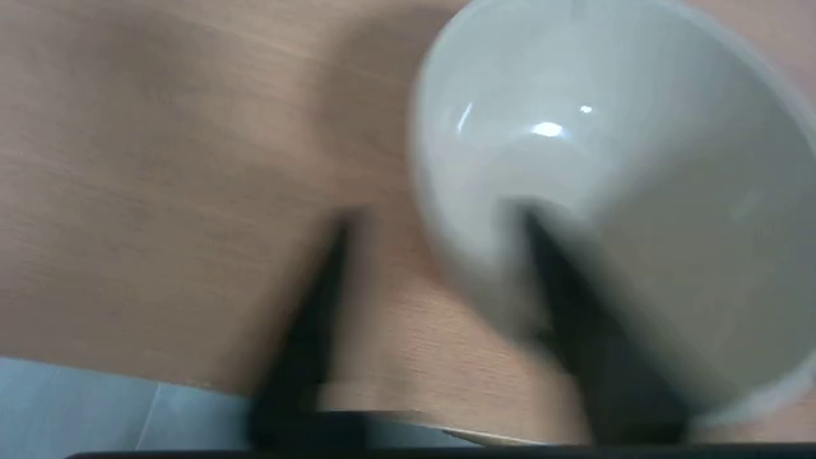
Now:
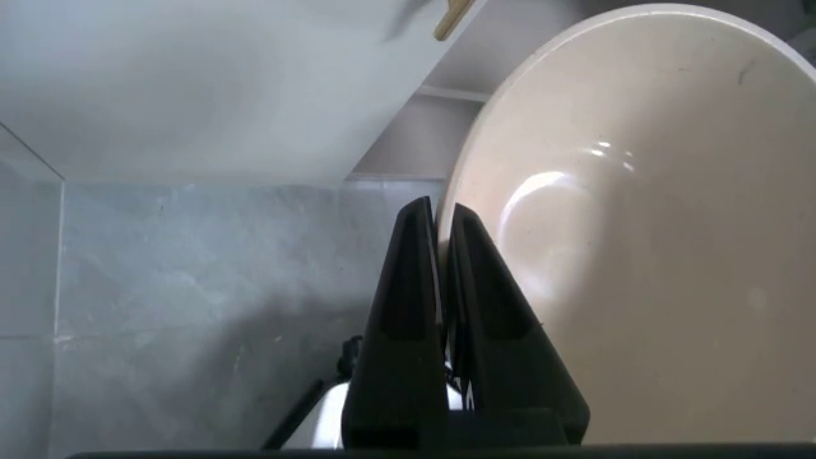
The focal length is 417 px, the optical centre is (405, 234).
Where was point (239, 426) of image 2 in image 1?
out of view
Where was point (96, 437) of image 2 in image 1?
out of view
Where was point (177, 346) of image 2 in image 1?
out of view
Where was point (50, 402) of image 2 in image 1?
out of view
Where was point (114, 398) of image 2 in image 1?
out of view
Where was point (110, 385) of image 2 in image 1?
out of view
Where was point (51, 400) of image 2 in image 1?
out of view
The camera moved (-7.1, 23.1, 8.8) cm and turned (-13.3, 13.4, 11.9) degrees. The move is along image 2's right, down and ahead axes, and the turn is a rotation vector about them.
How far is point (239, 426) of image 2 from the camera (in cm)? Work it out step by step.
Match in image 1: out of view, so can't triangulate
Depth by eye ≈ 69.3 cm
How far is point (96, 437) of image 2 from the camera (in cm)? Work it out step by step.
Match in image 1: out of view, so can't triangulate
Depth by eye ≈ 61.3 cm
